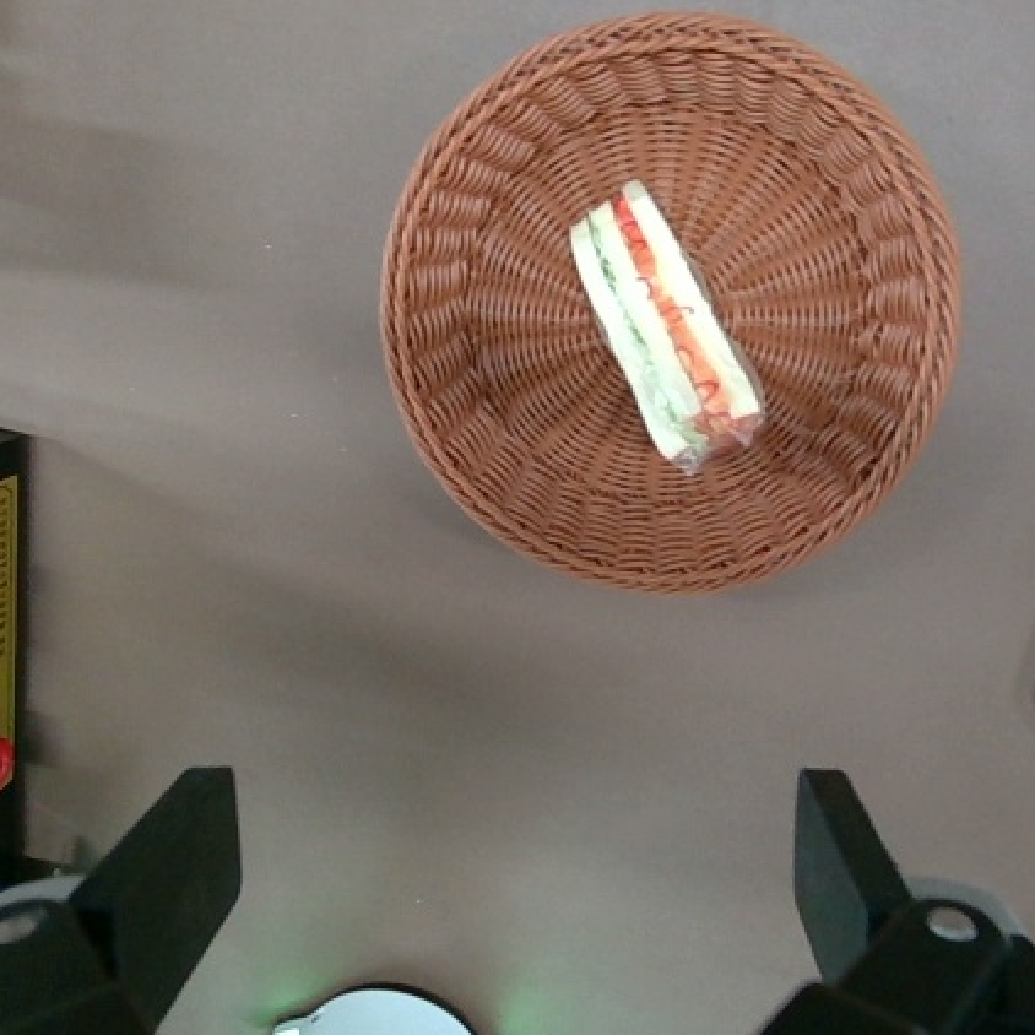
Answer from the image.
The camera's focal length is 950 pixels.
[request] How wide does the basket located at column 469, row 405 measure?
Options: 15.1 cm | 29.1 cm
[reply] 29.1 cm
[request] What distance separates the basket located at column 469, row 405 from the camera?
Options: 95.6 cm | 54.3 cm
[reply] 54.3 cm
